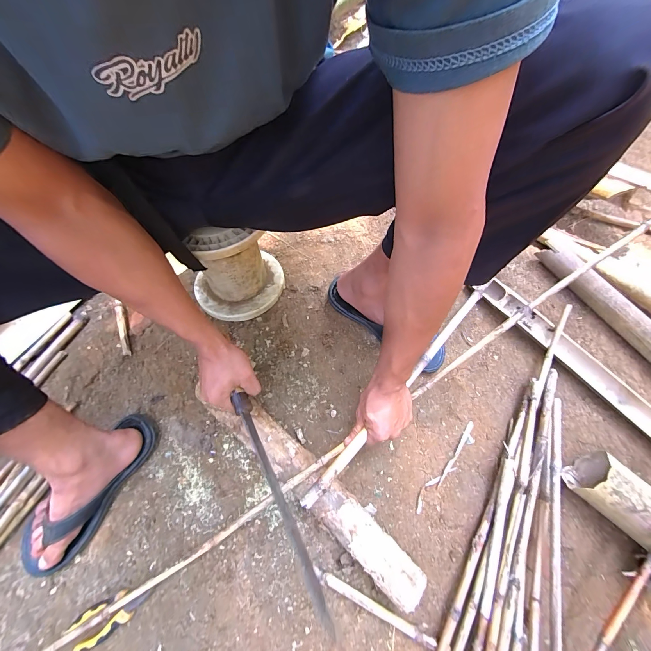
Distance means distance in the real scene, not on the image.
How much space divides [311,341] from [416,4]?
0.537 metres

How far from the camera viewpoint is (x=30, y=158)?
0.242 meters

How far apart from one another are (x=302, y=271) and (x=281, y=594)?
60.7 cm

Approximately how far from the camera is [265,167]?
1.153 feet

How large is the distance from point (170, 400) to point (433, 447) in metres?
0.526

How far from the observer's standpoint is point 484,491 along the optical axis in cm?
53.1

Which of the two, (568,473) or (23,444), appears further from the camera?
(568,473)

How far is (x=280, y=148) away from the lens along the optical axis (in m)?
0.337

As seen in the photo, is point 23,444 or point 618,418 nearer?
point 23,444

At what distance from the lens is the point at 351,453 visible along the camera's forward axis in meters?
0.442

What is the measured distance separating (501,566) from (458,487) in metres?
0.119

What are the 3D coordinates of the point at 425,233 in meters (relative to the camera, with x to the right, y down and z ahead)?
(0.088, -0.081, 0.259)

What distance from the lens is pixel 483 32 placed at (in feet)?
0.509

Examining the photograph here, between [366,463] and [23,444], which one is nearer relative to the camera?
[23,444]

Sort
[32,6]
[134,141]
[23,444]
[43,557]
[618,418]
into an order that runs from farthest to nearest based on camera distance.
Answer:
1. [618,418]
2. [43,557]
3. [23,444]
4. [134,141]
5. [32,6]

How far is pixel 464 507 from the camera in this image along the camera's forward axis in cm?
52.3

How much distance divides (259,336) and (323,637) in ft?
1.696

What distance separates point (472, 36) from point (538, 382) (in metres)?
0.611

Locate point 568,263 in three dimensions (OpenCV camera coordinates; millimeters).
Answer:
(558, -143, 666)

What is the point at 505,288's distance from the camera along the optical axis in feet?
2.222

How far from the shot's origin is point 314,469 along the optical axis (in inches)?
18.89

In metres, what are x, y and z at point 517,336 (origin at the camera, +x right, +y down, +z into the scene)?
(0.436, 0.025, 0.659)

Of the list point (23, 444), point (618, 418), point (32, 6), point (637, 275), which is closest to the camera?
point (32, 6)
